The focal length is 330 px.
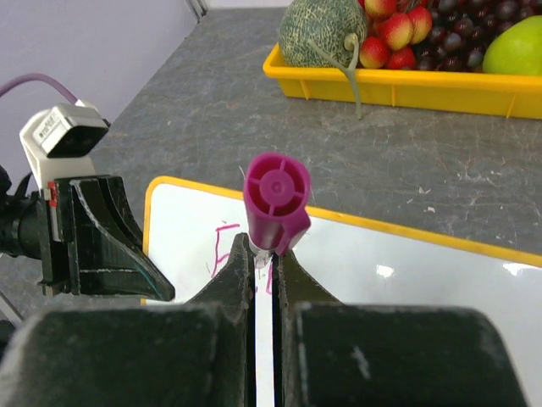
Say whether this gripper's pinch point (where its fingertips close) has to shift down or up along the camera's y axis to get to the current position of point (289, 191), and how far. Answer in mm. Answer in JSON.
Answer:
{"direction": "up", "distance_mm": 21}

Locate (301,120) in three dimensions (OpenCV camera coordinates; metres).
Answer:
(0.047, -0.120, 0.479)

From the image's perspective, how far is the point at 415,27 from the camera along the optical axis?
40.1 centimetres

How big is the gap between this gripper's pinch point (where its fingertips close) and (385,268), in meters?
0.09

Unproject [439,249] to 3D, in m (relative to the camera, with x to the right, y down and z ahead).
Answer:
(0.095, 0.026, 0.185)

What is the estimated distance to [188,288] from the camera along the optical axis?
26.9 centimetres

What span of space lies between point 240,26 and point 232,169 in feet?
1.23

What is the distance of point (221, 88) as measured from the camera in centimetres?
58.9

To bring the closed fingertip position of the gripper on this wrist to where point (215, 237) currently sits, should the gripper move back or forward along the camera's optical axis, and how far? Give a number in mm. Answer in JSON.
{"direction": "forward", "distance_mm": 103}

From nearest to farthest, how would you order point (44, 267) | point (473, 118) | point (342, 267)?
point (342, 267), point (44, 267), point (473, 118)

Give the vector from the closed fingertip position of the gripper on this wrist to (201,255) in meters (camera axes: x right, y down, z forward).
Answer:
(-0.052, 0.022, 0.111)

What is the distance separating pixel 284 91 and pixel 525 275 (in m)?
0.41

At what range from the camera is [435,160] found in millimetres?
374

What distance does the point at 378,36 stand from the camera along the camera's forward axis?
0.42 m

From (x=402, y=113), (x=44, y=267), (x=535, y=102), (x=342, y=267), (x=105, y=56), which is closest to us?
(x=342, y=267)

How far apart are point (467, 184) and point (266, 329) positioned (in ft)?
0.86

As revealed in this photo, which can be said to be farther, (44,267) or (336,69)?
(336,69)

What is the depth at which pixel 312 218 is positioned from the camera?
21.8cm

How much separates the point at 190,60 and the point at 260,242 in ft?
2.24

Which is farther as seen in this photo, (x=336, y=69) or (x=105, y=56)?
(x=105, y=56)

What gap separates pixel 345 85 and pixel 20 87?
554 mm

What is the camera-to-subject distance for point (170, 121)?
593 mm

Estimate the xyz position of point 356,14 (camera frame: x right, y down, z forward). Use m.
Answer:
(0.109, -0.237, 0.411)

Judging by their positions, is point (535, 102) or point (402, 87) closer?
point (535, 102)

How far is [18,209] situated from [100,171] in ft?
1.05

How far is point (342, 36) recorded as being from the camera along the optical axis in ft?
1.35

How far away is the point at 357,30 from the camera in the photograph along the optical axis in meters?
0.42
